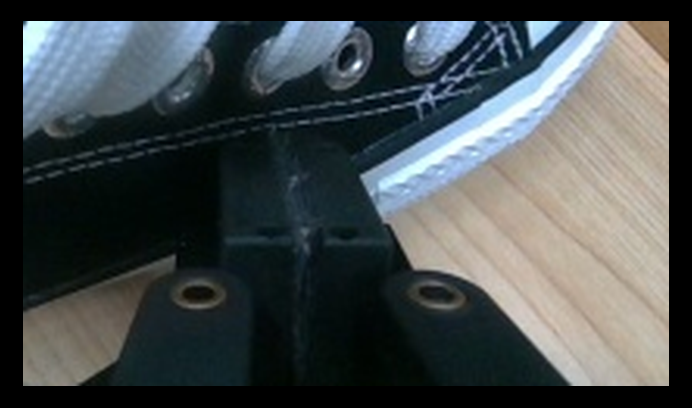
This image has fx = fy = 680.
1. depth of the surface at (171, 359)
6.2 cm
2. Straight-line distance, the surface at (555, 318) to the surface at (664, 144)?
6.0 cm
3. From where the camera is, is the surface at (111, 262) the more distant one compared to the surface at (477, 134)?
no
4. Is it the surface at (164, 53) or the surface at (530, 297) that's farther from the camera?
the surface at (530, 297)
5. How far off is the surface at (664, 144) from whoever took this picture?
18.8 cm
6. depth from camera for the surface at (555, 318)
16.1 cm
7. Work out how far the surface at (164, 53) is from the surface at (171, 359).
3.5 cm
